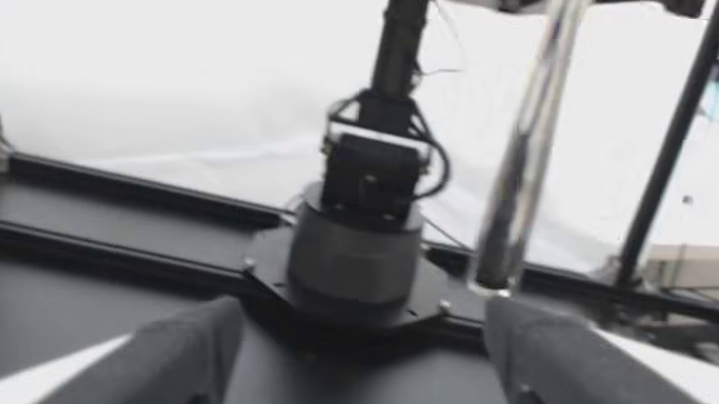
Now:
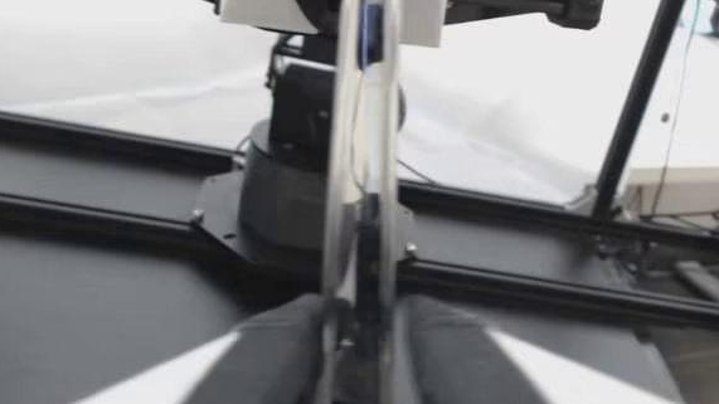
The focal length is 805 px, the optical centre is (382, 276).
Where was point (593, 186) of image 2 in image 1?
[616, 258]
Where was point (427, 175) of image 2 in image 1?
[459, 240]
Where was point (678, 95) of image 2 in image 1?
[699, 178]
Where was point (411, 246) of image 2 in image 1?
[444, 302]
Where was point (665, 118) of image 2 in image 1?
[686, 200]
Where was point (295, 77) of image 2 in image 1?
[348, 144]
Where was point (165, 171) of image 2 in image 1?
[220, 225]
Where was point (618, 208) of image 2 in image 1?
[639, 279]
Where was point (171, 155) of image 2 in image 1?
[226, 211]
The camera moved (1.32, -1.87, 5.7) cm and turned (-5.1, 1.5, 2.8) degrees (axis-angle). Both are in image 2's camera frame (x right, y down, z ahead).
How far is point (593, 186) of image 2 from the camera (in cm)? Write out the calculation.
Match in image 1: (616, 258)
Lens distortion: small
With the camera's turn undone = (616, 258) rotated by (5.1, -1.5, -2.8) degrees = (592, 175)
Parallax in y = 175 - 186 = -11 px
Pixels from centre = 175 - 276 = -101 px
Depth = (focal length * move down - pixels from centre * move ahead) / parallax = (805 * (-1.87) - (-101) * 5.7) / (-11) = (-1505.35 - (-575.7)) / (-11) = -929.65 / (-11) = 84.5 cm
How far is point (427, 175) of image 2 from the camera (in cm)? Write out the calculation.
Match in image 1: (459, 240)
Lens distortion: small
With the camera's turn undone = (459, 240) rotated by (5.1, -1.5, -2.8) degrees = (435, 165)
Parallax in y = 165 - 175 = -10 px
Pixels from centre = 165 - 276 = -111 px
Depth = (focal length * move down - pixels from centre * move ahead) / parallax = (805 * (-1.87) - (-111) * 5.7) / (-10) = (-1505.35 - (-632.7)) / (-10) = -872.65 / (-10) = 87.3 cm
